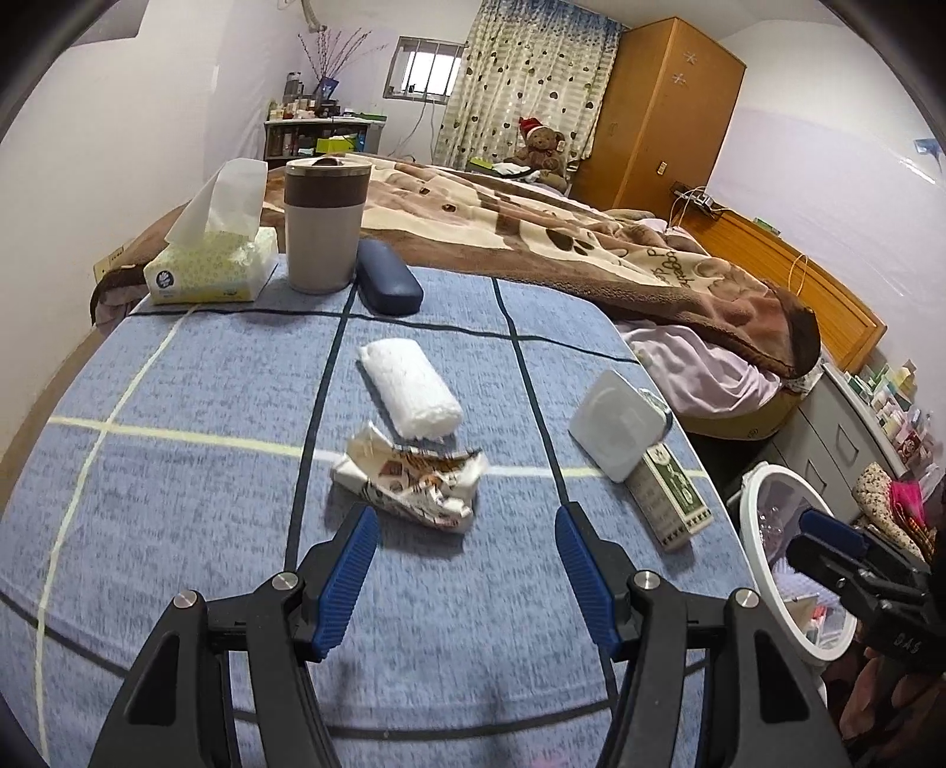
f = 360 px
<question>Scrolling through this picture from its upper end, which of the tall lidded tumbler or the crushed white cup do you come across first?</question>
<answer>the tall lidded tumbler</answer>
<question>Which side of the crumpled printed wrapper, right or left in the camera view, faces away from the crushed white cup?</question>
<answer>left</answer>
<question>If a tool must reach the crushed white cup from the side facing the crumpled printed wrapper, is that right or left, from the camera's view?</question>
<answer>left</answer>
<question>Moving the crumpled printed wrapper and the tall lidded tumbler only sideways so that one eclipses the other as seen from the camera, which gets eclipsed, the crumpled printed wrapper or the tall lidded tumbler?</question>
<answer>the tall lidded tumbler</answer>
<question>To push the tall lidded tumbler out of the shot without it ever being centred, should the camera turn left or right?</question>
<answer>right</answer>
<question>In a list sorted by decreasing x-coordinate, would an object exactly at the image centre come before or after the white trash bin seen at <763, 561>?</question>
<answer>after</answer>
